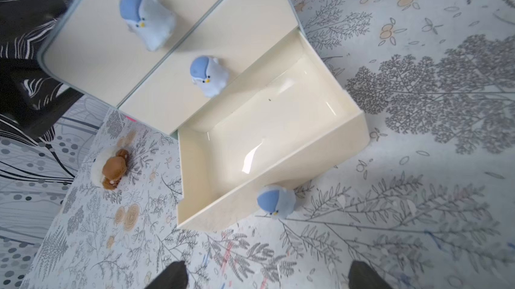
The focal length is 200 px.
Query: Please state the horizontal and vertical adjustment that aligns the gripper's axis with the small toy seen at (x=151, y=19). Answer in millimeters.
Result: Move 74 millimeters left and 103 millimeters up.
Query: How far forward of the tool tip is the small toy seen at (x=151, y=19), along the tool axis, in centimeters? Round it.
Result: I'd say 9 centimeters.
